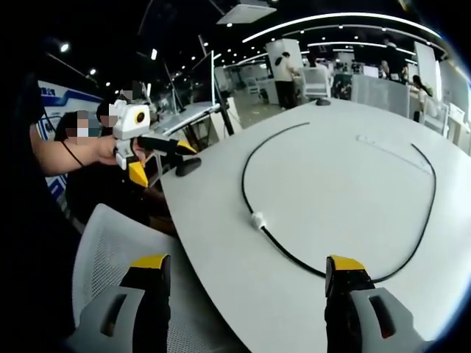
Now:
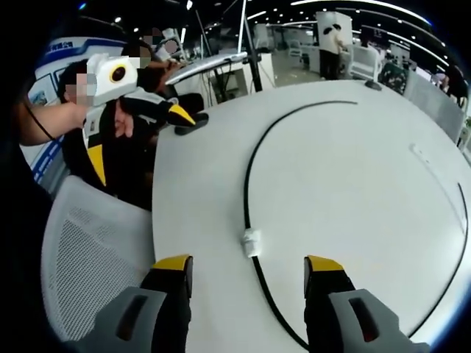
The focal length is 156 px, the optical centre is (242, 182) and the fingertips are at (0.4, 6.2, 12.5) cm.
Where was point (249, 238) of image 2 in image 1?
[255, 217]
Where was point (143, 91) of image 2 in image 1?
[154, 133]
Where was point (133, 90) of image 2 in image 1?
[147, 131]
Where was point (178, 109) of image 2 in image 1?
[185, 143]
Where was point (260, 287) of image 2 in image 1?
[272, 242]
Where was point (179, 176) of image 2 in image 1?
[191, 201]
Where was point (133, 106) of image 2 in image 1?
[147, 143]
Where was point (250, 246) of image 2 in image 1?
[258, 221]
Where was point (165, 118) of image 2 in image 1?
[174, 150]
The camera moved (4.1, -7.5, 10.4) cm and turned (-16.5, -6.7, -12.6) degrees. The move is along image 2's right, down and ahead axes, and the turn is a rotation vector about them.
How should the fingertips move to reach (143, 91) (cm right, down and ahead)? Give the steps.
Match in image 1: (154, 133)
Lens distortion: too large to triangulate
Estimated depth ≈ 17.9 cm
Right of the camera ≈ -15.7 cm
Down from the camera ≈ -14.4 cm
Offset = (right, down, depth) - fingertips = (-15.7, -14.4, 17.9) - (0.4, 6.2, 12.5) = (-16.1, -20.6, 5.4) cm
Between the fingers? no
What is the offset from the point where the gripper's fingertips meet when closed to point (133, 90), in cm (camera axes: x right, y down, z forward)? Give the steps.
Match in image 1: (147, 131)
Lens distortion: too large to triangulate
Estimated depth ≈ 16.1 cm
Right of the camera ≈ -16.5 cm
Down from the camera ≈ -14.0 cm
Offset = (right, down, depth) - fingertips = (-16.5, -14.0, 16.1) - (0.4, 6.2, 12.5) = (-16.9, -20.2, 3.6) cm
Between the fingers? no
